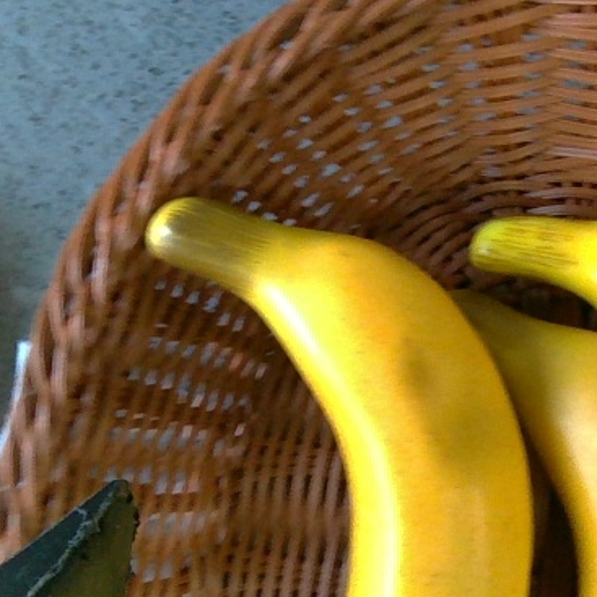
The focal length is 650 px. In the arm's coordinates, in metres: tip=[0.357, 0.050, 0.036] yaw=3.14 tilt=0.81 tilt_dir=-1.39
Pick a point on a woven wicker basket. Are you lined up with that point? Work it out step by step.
Woven wicker basket: at (430, 98)
Where the gripper would land if lowered straight down: (414, 509)
Error right in the picture ≈ 0.005 m
Error up in the picture ≈ 0.098 m
Picture right, in the arm's axes = (cos(yaw), sin(yaw)) = (cos(3.14), sin(3.14)) = (-1.000, 0.002)
Picture up, in the arm's axes = (-sin(yaw), cos(yaw)) = (-0.002, -1.000)
Move = error right × picture right + error up × picture up = 0.005 × (-1.000, 0.002) + 0.098 × (-0.002, -1.000) = (-0.005, -0.098) m
Target = tip + move = (0.357, 0.050) + (-0.005, -0.098) = (0.352, -0.048) m
Distance to move = √((-0.005)² + (-0.098)²) = 0.098 m
Lined up (within 0.02 m)? 0.098 ≥ 0.02, so no
